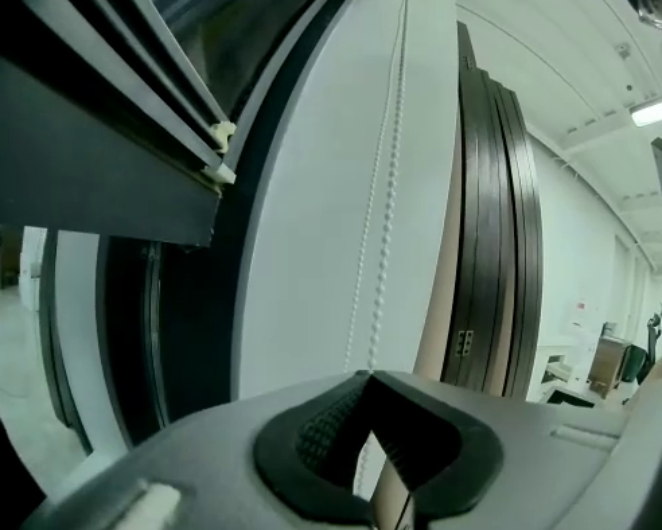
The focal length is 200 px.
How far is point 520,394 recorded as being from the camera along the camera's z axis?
0.41 metres

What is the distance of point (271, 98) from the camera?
0.22 m

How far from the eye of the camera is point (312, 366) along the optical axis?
0.25 m

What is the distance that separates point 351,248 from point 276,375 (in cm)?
19.9

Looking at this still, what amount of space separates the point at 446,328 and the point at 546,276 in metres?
2.01

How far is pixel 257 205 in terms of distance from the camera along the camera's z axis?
9.26 inches

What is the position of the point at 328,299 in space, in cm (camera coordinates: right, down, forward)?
(-0.3, 4.3, 25.4)

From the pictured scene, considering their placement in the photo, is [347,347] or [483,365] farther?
[483,365]

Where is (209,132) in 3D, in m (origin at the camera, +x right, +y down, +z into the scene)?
(-0.109, -0.114, 0.151)

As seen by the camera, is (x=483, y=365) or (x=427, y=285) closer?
(x=427, y=285)

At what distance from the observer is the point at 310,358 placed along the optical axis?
0.833 feet

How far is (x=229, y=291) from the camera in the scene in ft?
0.74

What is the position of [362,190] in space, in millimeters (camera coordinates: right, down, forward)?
(39, -97, 253)

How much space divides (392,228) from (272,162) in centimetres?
17.4

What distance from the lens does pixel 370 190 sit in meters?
0.25

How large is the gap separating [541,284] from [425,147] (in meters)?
0.56

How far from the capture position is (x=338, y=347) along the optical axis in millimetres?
253

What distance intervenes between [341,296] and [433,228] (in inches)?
6.20

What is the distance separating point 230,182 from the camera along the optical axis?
0.21 metres

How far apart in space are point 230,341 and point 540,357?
1737mm

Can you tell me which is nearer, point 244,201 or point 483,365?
point 244,201
